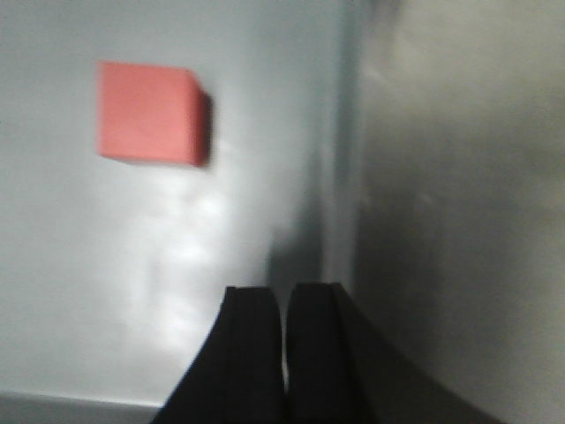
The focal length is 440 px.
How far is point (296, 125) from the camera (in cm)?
20.2
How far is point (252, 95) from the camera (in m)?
0.201
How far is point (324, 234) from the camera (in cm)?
20.1
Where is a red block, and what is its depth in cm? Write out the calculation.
Position in the image: (154, 106)
Edges: (148, 160), (156, 66)
Span in pixels = √((156 - 148)² + (160 - 66)²) = 94 px
Real span ≈ 3.6 cm
Distance = focal length × real span / span in pixels = 440 × 3.6 / 94 = 16.9 cm
